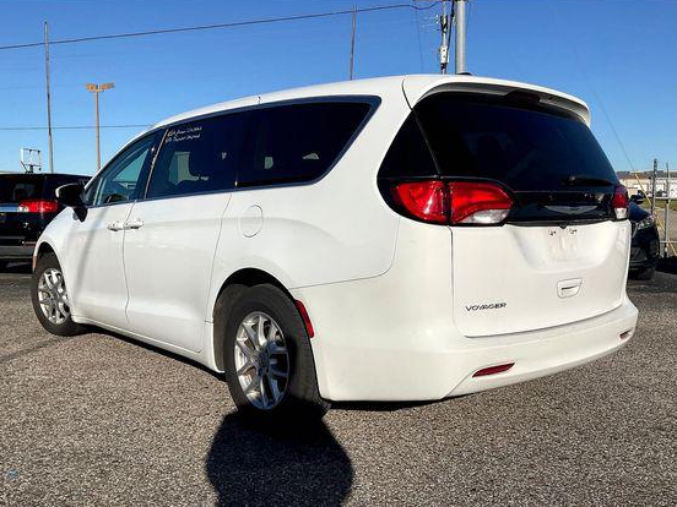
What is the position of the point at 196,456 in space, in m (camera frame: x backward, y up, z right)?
(-3.27, -1.01, -0.70)

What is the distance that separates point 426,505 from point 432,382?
1.67 feet

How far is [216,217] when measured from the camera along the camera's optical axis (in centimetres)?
383

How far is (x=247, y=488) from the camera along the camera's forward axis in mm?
2908

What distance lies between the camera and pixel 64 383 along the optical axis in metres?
4.51

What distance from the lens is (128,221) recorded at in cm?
466

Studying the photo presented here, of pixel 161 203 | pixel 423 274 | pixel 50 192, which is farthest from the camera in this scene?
pixel 50 192

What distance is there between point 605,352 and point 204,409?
2317mm

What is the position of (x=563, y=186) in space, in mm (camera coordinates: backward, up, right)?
(-3304, 338, 1138)

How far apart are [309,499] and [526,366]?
1157mm

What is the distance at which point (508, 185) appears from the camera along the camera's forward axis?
307 centimetres

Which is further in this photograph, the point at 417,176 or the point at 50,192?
the point at 50,192

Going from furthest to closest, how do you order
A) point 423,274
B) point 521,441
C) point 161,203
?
point 161,203
point 521,441
point 423,274

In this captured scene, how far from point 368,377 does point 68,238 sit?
3496mm

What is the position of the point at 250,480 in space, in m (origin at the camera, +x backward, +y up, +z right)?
(-2.98, -1.03, -0.40)

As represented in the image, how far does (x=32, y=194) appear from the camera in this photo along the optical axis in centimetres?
1041

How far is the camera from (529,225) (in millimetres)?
3103

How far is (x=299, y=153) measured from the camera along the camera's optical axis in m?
3.50

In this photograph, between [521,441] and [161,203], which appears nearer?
[521,441]

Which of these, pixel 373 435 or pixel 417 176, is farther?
pixel 373 435

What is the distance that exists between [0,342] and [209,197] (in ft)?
10.1

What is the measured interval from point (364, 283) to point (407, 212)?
1.23 feet

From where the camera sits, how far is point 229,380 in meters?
3.74
